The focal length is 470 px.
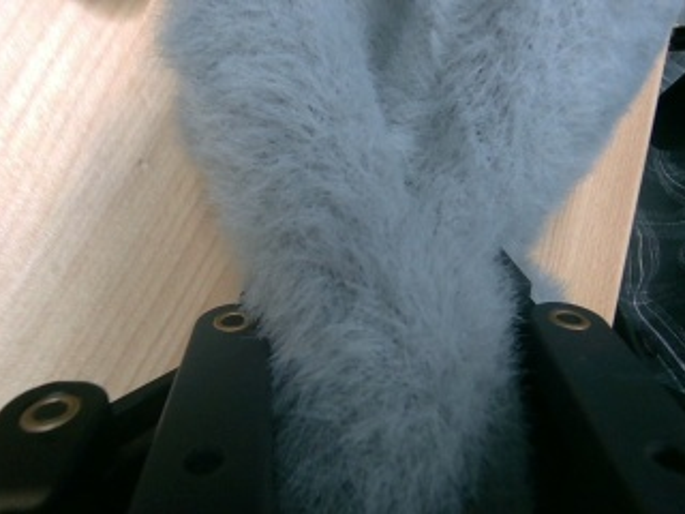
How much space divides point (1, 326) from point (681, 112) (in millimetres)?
476

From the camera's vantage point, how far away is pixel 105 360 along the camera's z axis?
0.373ft

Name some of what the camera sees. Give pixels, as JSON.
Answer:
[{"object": "fluffy grey fleece mitten", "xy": [382, 266]}]

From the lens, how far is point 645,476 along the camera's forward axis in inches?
1.89

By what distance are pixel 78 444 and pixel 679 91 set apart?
47.8 cm

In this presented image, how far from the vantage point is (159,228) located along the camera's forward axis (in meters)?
0.123

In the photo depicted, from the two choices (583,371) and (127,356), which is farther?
(127,356)

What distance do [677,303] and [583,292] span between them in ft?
0.509

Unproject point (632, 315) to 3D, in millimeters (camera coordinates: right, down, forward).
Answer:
(167, 34, 267)

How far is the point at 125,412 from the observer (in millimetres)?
68

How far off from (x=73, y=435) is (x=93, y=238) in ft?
0.240

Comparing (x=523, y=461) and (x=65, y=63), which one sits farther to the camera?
(x=65, y=63)

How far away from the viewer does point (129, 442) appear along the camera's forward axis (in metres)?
0.069

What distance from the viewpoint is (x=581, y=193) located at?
6.63 inches

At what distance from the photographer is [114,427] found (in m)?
0.066

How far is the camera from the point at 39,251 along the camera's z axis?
0.113 metres

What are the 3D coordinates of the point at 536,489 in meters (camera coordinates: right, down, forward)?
(0.029, 0.035, 0.069)

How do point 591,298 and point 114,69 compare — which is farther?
point 591,298
